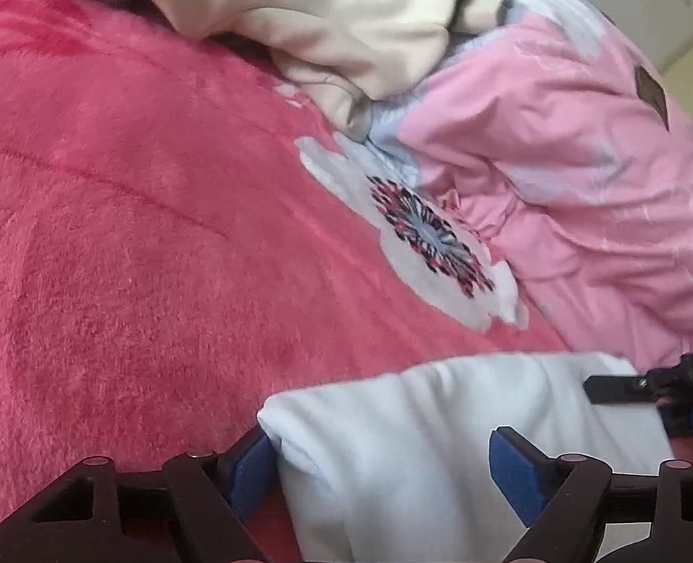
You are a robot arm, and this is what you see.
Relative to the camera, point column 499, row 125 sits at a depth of 36.5 cm.
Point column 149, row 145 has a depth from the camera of 20.7 cm.
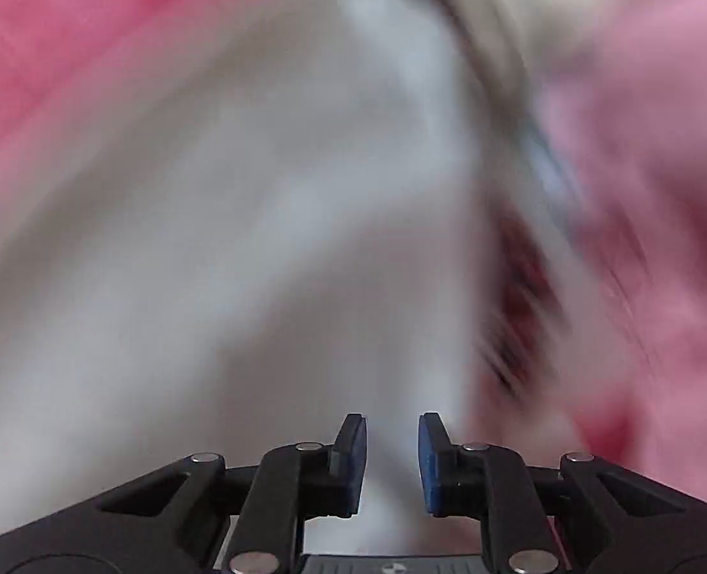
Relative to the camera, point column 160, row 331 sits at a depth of 18.2 cm.
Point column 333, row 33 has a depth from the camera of 25.2 cm.
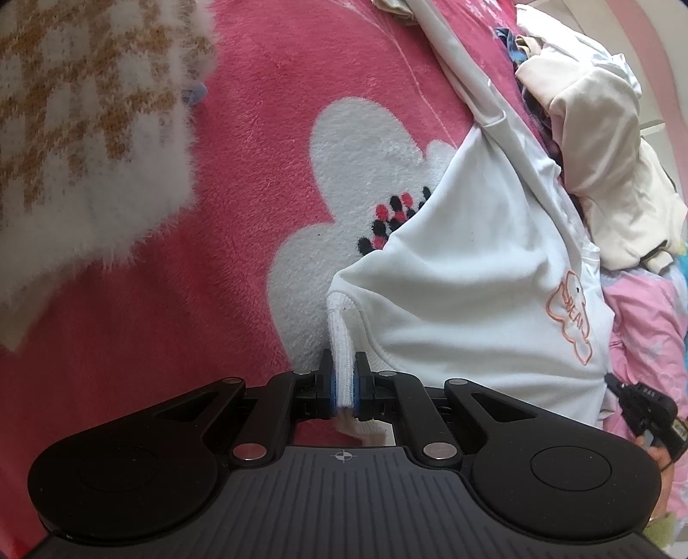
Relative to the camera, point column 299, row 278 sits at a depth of 14.8 cm.
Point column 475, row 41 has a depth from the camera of 35.1 cm.
